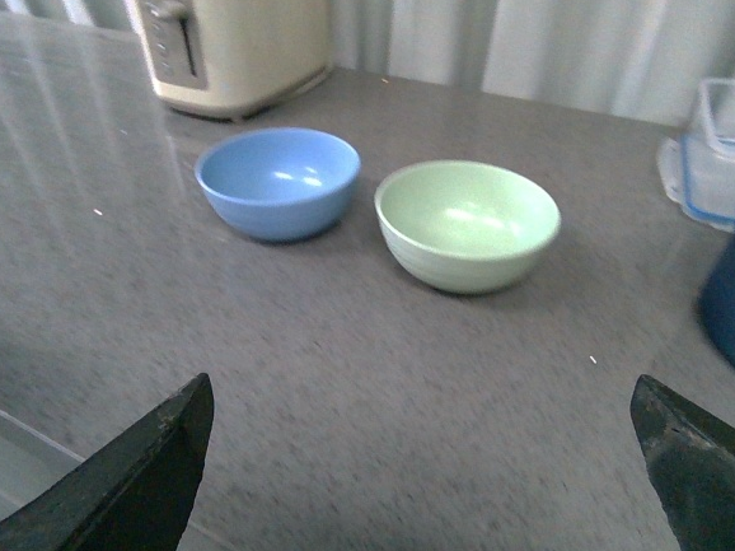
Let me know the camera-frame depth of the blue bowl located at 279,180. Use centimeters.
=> 48.2 centimeters.
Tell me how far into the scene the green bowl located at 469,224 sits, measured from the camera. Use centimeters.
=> 43.4 centimeters.
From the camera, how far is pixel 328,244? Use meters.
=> 0.435 meters.
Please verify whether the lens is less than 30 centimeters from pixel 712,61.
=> No.
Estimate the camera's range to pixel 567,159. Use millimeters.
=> 571 millimeters.
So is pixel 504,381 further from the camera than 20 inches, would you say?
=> No.
